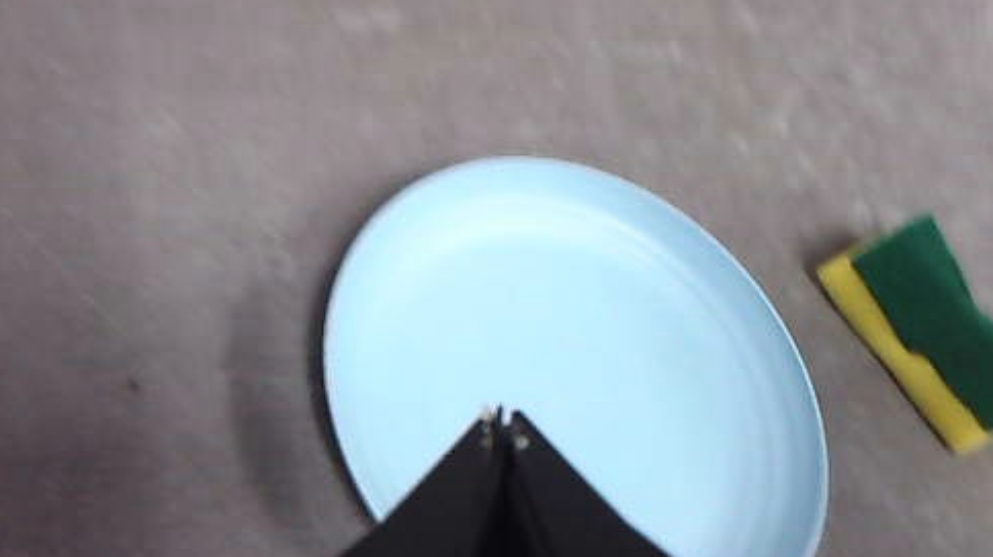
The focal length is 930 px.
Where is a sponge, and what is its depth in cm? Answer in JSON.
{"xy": [938, 330], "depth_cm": 43.6}
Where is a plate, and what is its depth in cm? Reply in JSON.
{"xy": [576, 361], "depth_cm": 37.4}
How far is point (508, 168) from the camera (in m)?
0.391
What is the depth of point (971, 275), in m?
0.517
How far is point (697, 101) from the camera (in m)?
0.512
